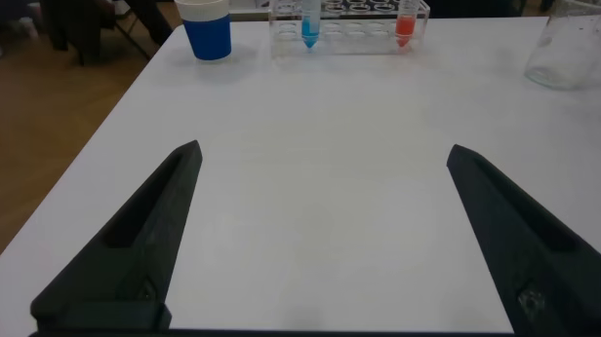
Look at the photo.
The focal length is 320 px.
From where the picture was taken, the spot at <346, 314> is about 22.1 cm away.
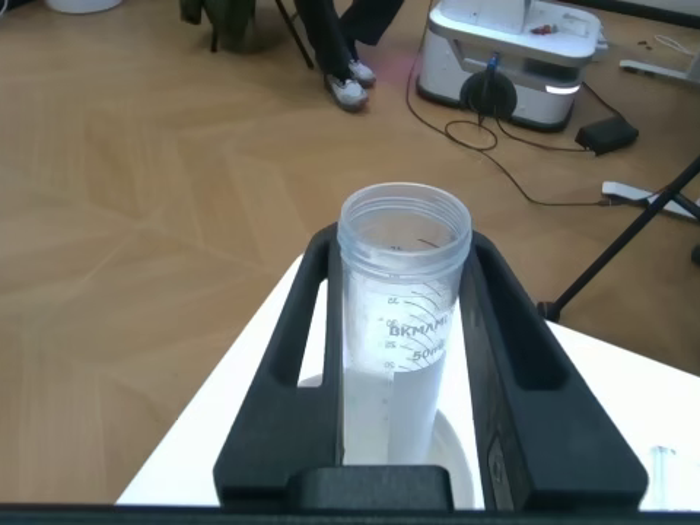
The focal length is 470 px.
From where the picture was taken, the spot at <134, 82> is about 177.5 cm away.
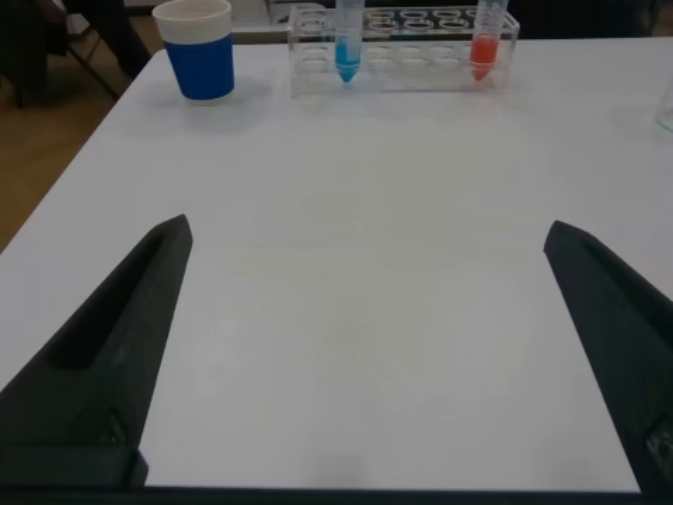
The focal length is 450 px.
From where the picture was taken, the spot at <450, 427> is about 23.5 cm away.
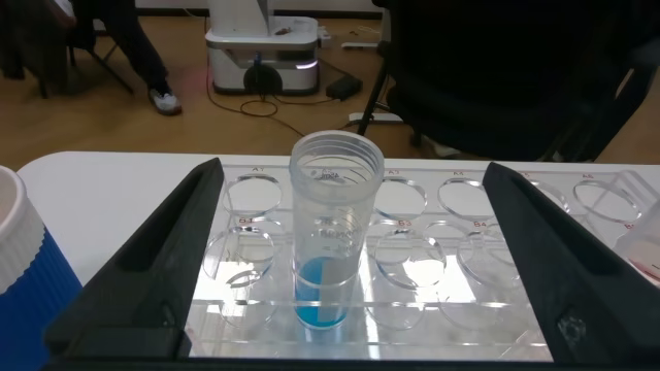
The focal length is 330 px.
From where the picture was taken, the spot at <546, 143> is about 78.4 cm away.
